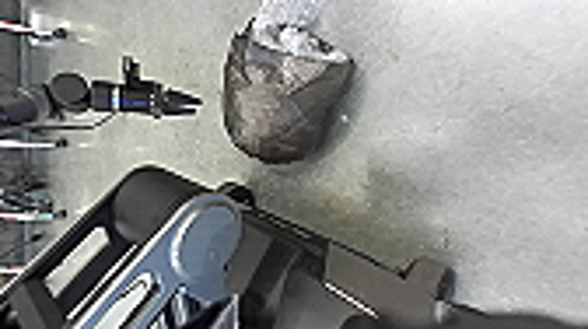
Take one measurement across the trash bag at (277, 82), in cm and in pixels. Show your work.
True span ≈ 25.9 cm
Endpoints: (225, 82), (344, 82)
Span in the image = 344 − 225 = 119 px
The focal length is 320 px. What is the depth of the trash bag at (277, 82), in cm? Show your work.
Depth = focal length × true span ÷ span in the image = 320 × 25.9 ÷ 119 = 69.6 cm
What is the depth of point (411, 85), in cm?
67.3
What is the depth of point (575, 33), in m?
0.513
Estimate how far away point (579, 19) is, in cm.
51.0
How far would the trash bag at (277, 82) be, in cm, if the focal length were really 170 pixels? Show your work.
Depth = focal length × true span ÷ span in the image = 170 × 25.9 ÷ 119 = 37.0 cm
